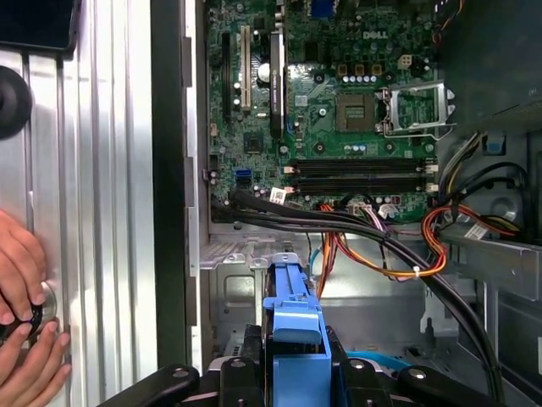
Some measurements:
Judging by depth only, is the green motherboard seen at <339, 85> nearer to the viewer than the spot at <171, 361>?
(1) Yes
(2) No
2
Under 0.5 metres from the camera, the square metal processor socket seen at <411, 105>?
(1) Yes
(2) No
1
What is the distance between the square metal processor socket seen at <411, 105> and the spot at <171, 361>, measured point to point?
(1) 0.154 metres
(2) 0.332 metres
2
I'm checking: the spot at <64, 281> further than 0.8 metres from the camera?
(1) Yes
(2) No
2
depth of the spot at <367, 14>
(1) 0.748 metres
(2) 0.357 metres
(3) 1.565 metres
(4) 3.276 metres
2
